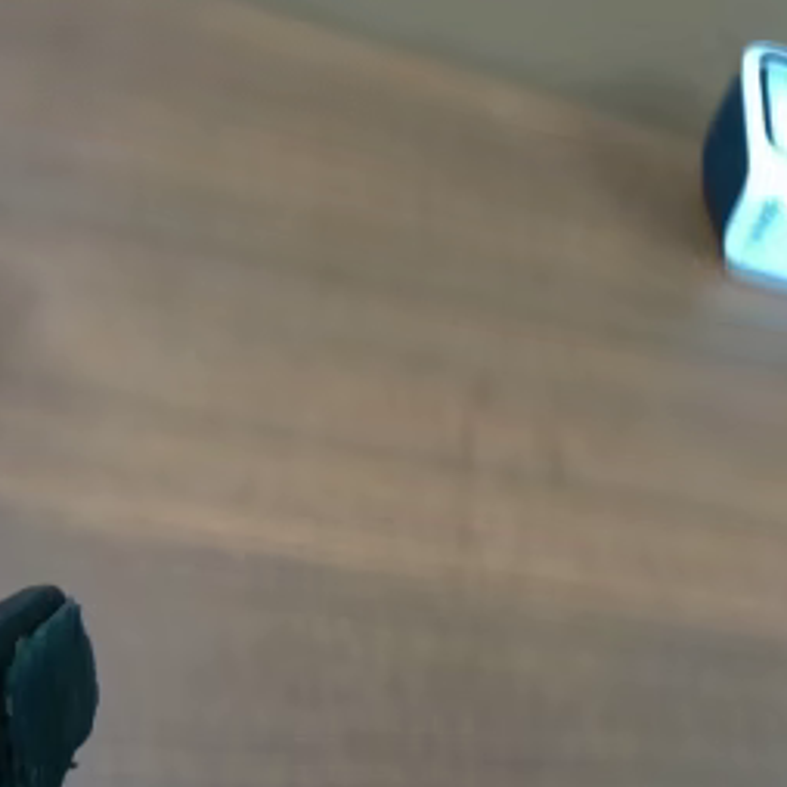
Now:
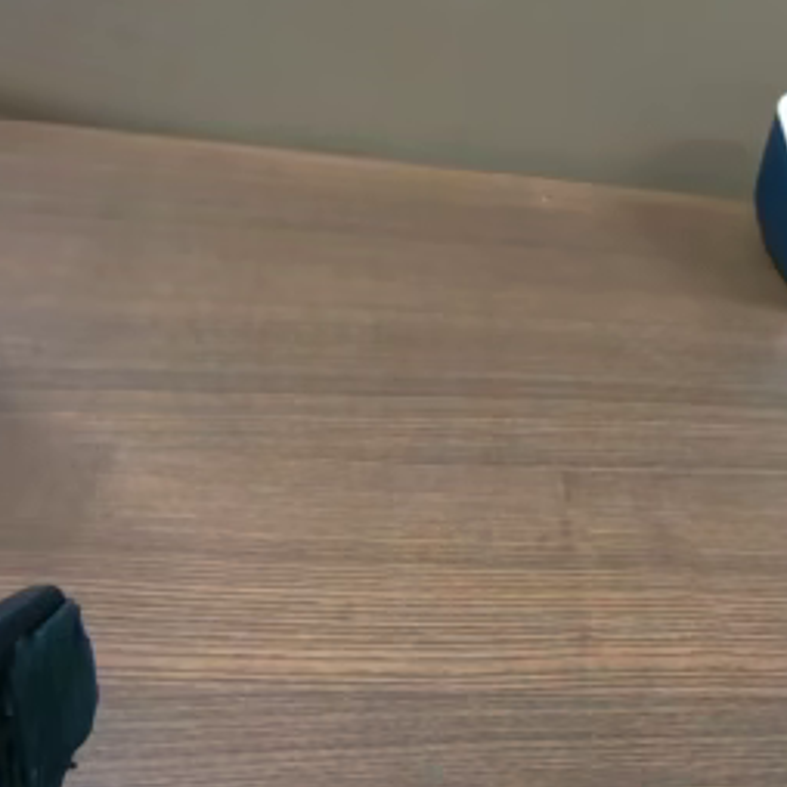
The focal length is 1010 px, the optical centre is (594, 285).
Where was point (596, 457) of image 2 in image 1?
[506, 372]
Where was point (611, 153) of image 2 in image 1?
[573, 72]
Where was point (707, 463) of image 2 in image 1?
[609, 395]
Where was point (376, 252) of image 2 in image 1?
[326, 132]
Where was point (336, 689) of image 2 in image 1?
[231, 552]
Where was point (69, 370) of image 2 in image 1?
[6, 201]
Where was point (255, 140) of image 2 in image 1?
out of view
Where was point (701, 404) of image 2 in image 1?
[614, 338]
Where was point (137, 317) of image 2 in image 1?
[81, 159]
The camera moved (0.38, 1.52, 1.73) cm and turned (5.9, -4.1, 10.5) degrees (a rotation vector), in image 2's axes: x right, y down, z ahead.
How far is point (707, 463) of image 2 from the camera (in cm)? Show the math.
Match in image 1: (609, 395)
Lens distortion: small
With the camera's turn undone = (609, 395) rotated by (-5.9, 4.1, -10.5) degrees = (712, 491)
Shift in y = 491 - 463 = 28 px
Pixels from centre = 491 - 285 = 206 px
Depth = (focal length × move down - pixels from centre × move ahead) / shift = (1010 × 1.52 - 206 × 1.73) / 28 = (1535.2 - 356.38) / 28 = 1178.82 / 28 = 42.1 cm
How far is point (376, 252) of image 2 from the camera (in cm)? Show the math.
Match in image 1: (326, 132)
Lens distortion: small
With the camera's turn undone = (326, 132) rotated by (-5.9, 4.1, -10.5) degrees = (390, 282)
Shift in y = 282 - 252 = 30 px
Pixels from centre = 282 - 285 = -3 px
Depth = (focal length × move down - pixels from centre × move ahead) / shift = (1010 × 1.52 - (-3) × 1.73) / 30 = (1535.2 - (-5.19)) / 30 = 1540.39 / 30 = 51.3 cm
